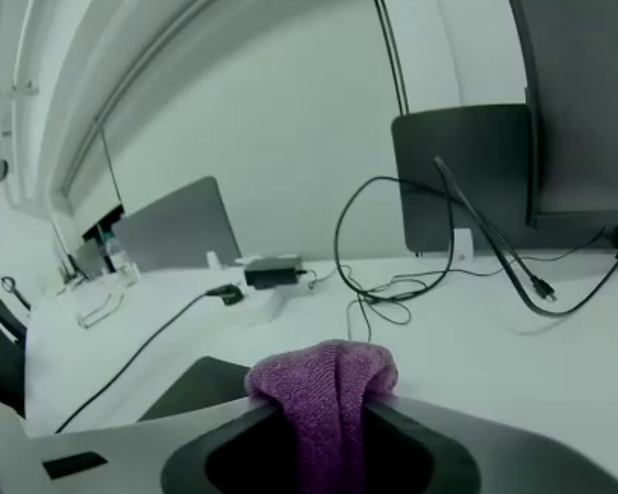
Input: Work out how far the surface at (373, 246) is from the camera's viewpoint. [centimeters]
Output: 71.9 centimeters
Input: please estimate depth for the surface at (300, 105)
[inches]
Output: 26.1 inches
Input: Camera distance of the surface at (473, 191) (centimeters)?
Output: 32.0 centimeters
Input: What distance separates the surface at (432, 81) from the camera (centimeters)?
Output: 33.0 centimeters
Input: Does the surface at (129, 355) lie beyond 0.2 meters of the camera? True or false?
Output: true
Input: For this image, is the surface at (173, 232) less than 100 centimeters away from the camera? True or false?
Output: true
